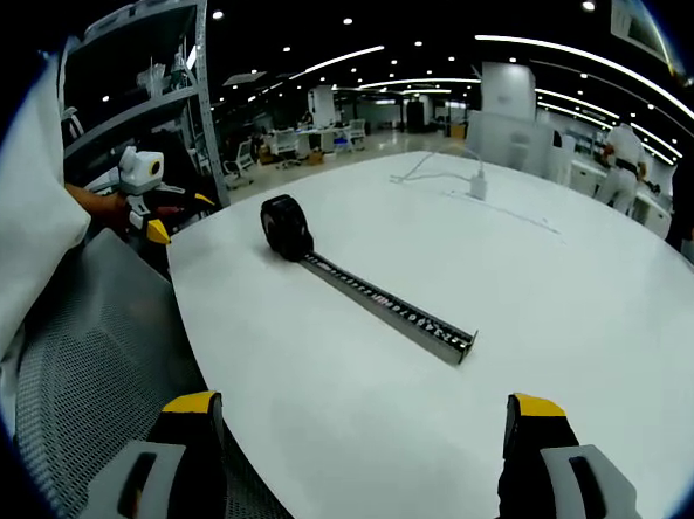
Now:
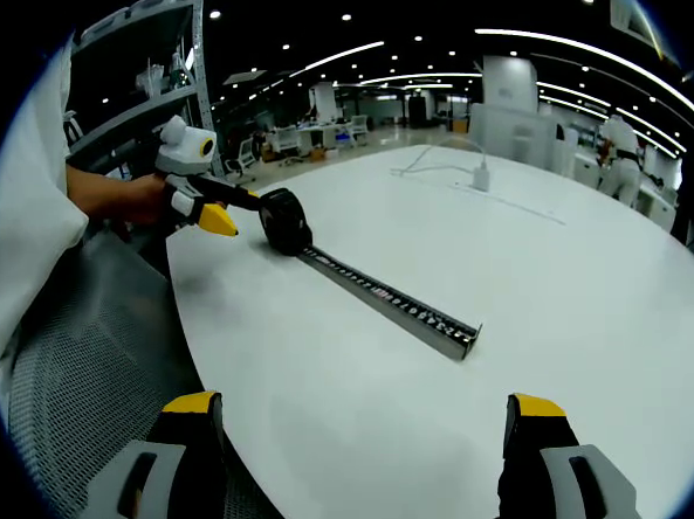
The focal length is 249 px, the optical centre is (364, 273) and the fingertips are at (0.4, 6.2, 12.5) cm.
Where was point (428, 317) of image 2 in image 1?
[427, 324]
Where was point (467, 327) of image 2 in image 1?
[463, 334]
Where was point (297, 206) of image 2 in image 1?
[299, 212]
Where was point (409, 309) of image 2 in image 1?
[408, 315]
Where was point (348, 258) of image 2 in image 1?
[348, 265]
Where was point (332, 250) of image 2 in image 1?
[333, 257]
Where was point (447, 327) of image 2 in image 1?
[445, 334]
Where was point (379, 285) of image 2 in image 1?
[380, 292]
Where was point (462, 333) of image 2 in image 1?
[459, 339]
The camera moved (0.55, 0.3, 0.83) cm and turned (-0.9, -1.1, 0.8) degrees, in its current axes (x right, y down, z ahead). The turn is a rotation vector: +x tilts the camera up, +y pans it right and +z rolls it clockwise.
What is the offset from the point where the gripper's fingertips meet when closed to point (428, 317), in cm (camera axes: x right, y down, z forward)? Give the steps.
In image 1: (427, 324)
Lens distortion: small
Without the rotation = (427, 324) rotated by (0.9, 1.1, -0.8) degrees = (433, 319)
Shift in x = 433 - 428 = 5 px, too small to triangulate
Depth: about 21.0 cm
Right of the camera: about 5.6 cm
Down from the camera: about 3.9 cm
From the fingertips = (right, down, depth) - fingertips = (5.6, 3.9, 21.0) - (0.4, 6.2, 12.5) = (5.2, -2.3, 8.5) cm
Between the fingers? no
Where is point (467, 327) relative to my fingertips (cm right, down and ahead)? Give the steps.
In image 1: (463, 334)
Lens distortion: small
Without the rotation = (463, 334) rotated by (0.9, 1.1, -0.8) degrees = (469, 329)
Shift in x = 469 - 467 = 2 px, too small to triangulate
Depth: about 19.2 cm
Right of the camera: about 8.6 cm
Down from the camera: about 4.6 cm
From the fingertips = (right, down, depth) - fingertips = (8.6, 4.6, 19.2) - (0.4, 6.2, 12.5) = (8.2, -1.6, 6.7) cm
Between the fingers? no
